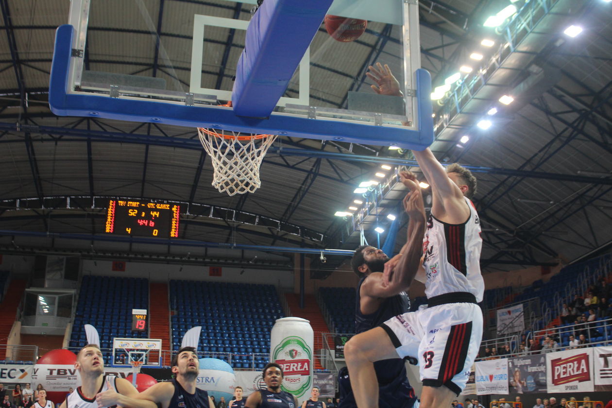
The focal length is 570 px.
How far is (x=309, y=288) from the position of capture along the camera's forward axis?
106 ft

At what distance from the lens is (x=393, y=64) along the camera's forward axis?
223 inches

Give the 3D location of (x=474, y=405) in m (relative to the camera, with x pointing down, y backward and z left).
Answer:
(5.82, -16.62, -4.87)

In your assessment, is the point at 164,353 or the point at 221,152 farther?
the point at 164,353

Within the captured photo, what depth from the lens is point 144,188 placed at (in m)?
25.5

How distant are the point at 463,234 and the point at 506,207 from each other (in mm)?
19963

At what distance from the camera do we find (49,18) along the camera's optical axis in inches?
543

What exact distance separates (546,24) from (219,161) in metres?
6.90

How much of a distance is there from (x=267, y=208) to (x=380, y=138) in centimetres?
2168

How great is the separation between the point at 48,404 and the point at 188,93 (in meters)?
9.53

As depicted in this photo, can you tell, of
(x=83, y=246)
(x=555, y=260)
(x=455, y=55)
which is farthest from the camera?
(x=83, y=246)

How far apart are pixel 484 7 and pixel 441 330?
1184 centimetres

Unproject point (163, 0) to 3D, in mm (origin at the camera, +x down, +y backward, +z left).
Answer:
(-1748, -4934, 1219)

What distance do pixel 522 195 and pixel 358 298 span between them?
18.5m

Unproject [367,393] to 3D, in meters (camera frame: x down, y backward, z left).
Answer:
(1.27, -3.84, -0.41)

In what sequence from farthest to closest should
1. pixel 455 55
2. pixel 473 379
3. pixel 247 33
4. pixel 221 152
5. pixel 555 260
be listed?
pixel 555 260 → pixel 473 379 → pixel 455 55 → pixel 221 152 → pixel 247 33

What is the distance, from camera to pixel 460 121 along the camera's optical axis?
46.0 feet

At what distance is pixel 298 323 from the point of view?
1045 centimetres

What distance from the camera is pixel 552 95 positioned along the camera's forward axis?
15969 millimetres

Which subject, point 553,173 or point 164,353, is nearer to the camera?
point 553,173

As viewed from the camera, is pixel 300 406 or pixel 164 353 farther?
pixel 164 353

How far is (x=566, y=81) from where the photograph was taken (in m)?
15.4

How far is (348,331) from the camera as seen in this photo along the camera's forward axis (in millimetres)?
27828
